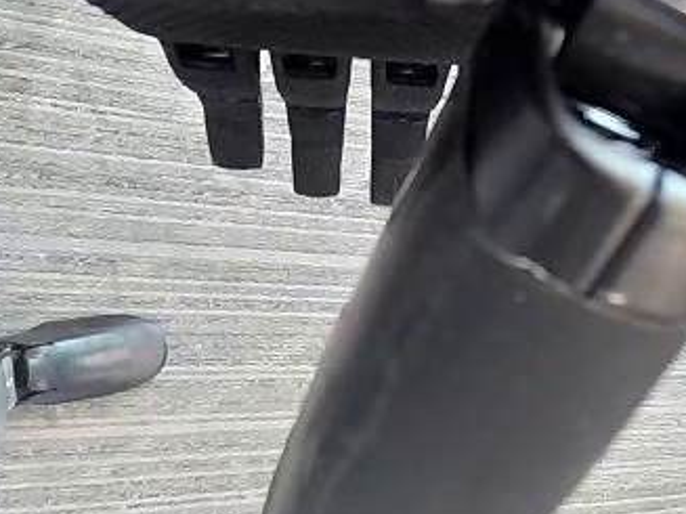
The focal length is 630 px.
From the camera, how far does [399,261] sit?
2.51 inches

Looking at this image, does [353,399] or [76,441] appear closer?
[353,399]

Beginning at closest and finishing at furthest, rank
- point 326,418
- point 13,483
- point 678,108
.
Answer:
point 678,108
point 326,418
point 13,483

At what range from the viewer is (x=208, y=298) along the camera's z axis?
632 mm

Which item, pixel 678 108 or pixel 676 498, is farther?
pixel 676 498

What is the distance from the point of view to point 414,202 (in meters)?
0.063

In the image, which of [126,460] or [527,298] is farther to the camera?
[126,460]

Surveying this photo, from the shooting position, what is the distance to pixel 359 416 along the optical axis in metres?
0.069

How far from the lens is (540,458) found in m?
0.064

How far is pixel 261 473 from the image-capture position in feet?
2.097

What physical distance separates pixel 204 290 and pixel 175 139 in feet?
0.486

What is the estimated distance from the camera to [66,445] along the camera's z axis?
2.000 feet

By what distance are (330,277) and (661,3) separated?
1.993 feet

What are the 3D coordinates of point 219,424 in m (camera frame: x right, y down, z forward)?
(-0.115, 0.158, 0.632)

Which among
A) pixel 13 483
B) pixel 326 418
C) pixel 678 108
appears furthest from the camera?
pixel 13 483

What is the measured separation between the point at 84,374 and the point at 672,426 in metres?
0.642

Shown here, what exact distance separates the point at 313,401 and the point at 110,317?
57.0 cm

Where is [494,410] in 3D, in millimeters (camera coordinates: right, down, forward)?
(15, 15, 61)

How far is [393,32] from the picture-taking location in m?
0.078

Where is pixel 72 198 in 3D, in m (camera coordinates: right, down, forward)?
(-0.244, -0.055, 0.612)

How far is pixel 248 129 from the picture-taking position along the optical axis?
0.148 metres

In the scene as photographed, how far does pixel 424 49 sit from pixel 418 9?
0.068 ft
